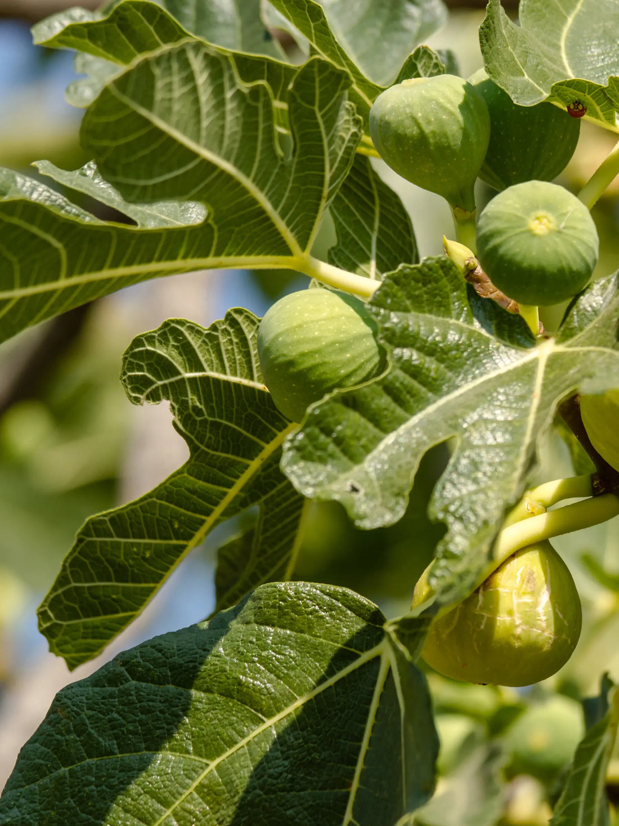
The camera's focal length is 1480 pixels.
Input: Which of the unripe fig at pixel (508, 622) and the large lobed leaf at pixel (190, 493) is at the greater distance from the camera?
Output: large lobed leaf
